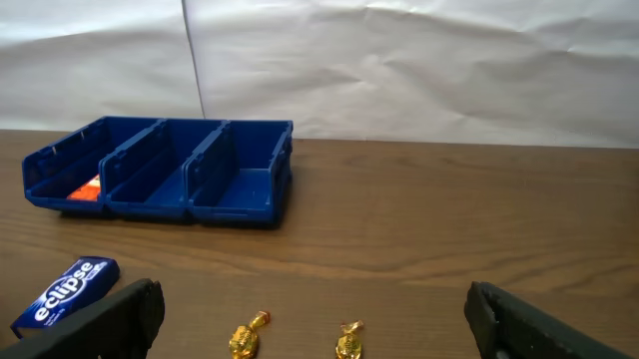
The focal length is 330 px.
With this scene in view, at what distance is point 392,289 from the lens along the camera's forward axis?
0.31m

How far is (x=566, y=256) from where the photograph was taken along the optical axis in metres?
0.34

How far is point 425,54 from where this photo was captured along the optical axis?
50.8cm

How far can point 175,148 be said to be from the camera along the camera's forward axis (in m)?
0.48

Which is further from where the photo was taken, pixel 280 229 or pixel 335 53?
pixel 335 53

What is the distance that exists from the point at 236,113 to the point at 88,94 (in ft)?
0.94

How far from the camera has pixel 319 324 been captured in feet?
0.91

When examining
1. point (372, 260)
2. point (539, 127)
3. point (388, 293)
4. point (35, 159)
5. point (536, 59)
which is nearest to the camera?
point (388, 293)

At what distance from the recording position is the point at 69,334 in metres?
0.06

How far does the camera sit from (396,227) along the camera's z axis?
1.257 feet

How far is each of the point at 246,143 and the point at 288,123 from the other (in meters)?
0.07

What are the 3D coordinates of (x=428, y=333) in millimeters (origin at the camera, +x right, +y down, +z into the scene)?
(91, 124, 268)

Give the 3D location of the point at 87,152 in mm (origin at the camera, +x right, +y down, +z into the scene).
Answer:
(-316, -42, 445)

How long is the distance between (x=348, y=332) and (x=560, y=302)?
195 mm

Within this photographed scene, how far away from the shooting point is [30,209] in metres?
0.42

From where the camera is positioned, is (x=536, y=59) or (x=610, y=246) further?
(x=536, y=59)

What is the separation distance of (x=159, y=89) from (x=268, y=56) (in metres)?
0.21
